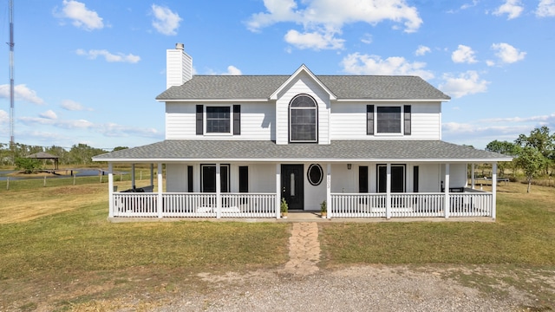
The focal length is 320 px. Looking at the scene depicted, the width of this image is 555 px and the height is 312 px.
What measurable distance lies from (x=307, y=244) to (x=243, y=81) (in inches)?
483

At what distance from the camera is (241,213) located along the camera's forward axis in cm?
1513

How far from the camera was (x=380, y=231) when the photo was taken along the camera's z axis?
41.9ft

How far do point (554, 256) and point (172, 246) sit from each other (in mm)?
12209

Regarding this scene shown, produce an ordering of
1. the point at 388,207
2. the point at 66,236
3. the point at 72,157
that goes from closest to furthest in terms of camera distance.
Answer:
the point at 66,236
the point at 388,207
the point at 72,157

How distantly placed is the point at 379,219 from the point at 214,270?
8.89m

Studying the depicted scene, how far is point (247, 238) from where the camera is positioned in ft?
38.7

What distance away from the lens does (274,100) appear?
16922 millimetres

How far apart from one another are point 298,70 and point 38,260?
42.2 feet

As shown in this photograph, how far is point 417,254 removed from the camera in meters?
9.89

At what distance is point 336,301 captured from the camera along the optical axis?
6.68 meters

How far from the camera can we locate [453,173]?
1725cm

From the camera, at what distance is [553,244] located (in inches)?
433

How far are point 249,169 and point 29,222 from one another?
10872 millimetres

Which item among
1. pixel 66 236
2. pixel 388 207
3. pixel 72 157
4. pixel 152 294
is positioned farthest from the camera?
pixel 72 157

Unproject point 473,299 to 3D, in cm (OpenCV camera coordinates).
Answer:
(419, 307, 676)

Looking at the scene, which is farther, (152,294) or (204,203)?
(204,203)

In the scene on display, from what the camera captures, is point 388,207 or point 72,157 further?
point 72,157

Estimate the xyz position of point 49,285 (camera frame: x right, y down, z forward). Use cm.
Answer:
(-549, 313, 761)

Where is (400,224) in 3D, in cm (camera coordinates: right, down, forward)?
(547, 303, 1407)

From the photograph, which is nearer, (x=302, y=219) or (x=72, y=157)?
(x=302, y=219)

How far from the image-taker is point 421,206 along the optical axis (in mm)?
15414

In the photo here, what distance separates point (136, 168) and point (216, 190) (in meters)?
57.5
